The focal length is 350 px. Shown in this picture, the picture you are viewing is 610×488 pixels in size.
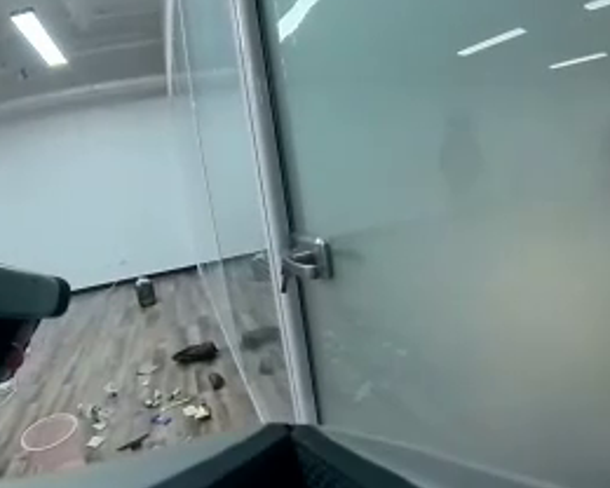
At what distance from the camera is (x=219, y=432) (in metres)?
1.62

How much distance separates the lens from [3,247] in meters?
3.80

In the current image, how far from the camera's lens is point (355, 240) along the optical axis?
496mm

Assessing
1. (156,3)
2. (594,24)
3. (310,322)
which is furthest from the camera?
(156,3)

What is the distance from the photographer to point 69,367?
2.47 m

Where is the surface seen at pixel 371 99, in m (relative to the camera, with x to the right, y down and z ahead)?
(0.077, -0.165, 0.387)

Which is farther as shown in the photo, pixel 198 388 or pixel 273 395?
pixel 198 388

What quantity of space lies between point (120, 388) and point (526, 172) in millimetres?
2578

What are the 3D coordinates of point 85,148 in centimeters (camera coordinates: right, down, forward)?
(-288.0, -126.2, 413.5)

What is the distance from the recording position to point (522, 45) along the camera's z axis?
20.0 centimetres

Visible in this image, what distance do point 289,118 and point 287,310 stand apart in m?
0.41

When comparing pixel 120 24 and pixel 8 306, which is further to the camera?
pixel 120 24

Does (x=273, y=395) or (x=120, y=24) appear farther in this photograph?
(x=120, y=24)

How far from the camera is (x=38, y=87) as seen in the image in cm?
364.9

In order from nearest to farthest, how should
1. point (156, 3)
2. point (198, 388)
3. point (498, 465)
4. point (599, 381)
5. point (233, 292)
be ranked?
point (599, 381)
point (498, 465)
point (233, 292)
point (198, 388)
point (156, 3)

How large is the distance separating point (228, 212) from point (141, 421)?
134.6 cm

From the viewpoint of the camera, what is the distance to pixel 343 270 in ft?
1.83

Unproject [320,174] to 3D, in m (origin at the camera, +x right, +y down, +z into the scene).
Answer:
(0.025, -0.112, 0.566)

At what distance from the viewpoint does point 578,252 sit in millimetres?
195

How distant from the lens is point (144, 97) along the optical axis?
436.5 cm

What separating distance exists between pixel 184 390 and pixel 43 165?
3.77 meters

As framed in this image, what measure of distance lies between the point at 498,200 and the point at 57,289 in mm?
307

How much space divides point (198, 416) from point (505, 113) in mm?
2009
